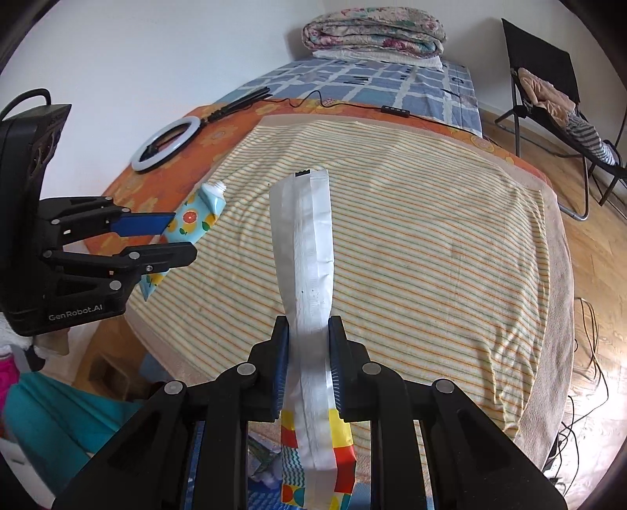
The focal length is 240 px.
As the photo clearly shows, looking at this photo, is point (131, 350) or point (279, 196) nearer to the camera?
point (279, 196)

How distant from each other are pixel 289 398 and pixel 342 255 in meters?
0.190

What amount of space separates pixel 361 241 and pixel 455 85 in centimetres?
92.5

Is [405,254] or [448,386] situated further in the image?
[405,254]

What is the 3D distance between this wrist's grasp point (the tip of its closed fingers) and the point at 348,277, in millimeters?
135

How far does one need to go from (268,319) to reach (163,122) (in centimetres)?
84.6

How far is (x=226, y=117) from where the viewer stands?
0.586 metres

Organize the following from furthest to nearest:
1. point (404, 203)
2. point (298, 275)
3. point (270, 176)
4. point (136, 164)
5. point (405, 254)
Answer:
point (136, 164) > point (270, 176) > point (404, 203) > point (405, 254) > point (298, 275)

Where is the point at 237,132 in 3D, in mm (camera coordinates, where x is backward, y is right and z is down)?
(-507, -171, -309)

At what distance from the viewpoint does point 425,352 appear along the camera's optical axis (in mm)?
202

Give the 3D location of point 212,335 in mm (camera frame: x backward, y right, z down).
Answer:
(-247, -108, 84)

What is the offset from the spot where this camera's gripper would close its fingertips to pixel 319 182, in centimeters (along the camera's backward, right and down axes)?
(-0.2, 0.5, -8.1)

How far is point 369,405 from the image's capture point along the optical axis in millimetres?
64

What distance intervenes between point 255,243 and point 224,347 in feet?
0.438

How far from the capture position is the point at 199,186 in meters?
0.395

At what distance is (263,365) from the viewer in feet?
0.267

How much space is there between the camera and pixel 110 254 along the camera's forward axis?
378mm

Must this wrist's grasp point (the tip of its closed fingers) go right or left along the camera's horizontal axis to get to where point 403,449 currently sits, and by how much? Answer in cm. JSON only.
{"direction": "right", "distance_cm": 2.1}

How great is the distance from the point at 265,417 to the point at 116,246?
1.668ft

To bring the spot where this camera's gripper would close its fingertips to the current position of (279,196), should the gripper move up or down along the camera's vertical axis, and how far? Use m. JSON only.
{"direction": "up", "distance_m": 0.073}

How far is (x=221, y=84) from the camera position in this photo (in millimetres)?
781

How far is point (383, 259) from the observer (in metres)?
0.261

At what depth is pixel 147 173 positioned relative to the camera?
1.692ft

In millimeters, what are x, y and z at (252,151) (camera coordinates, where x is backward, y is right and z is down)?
(-419, -106, -209)

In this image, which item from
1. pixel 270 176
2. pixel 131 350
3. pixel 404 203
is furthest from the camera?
pixel 131 350

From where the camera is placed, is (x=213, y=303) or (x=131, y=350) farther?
(x=131, y=350)

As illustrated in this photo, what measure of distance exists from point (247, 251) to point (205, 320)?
3.93 inches
